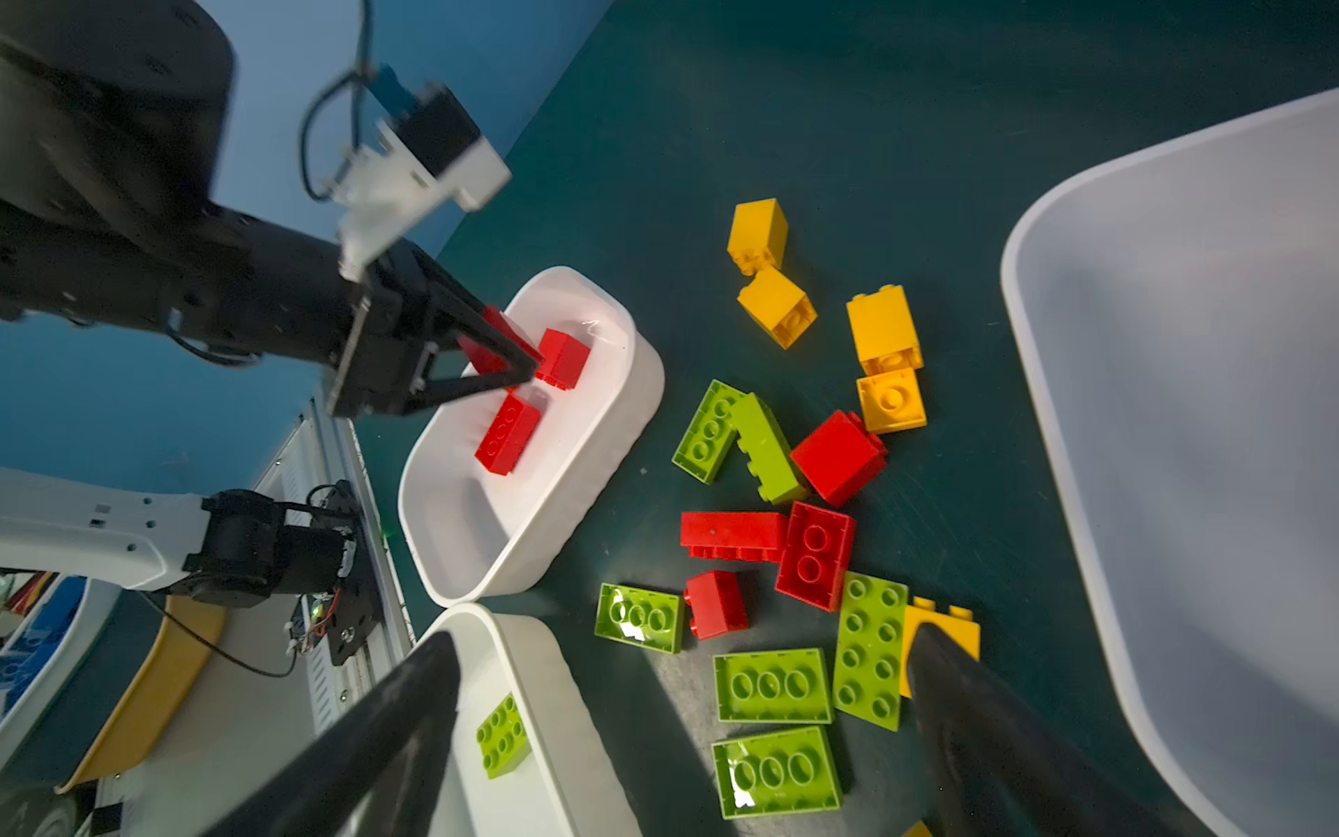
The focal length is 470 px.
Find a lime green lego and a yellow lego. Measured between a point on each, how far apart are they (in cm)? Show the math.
Lime green lego: pixel (774, 771), depth ≈ 24.8 cm
Yellow lego: pixel (755, 248), depth ≈ 34.0 cm
Difference in the image plane ≈ 28.5 cm
Depth difference = 34.0 - 24.8 = 9.2 cm
Total distance = √(difference in the image plane² + depth difference²) = √(28.5² + 9.2²) = 29.9 cm
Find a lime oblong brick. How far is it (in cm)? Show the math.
Location: (708, 437)
Edges: (690, 473), (734, 388)
Span in the image = √((734 - 690)² + (473 - 388)²) = 96 px
Actual span ≈ 6.5 cm
Depth = focal length × actual span / span in the image = 470 × 6.5 / 96 = 31.8 cm
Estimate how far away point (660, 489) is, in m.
0.35
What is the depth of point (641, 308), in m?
0.42
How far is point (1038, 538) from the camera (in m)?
0.23
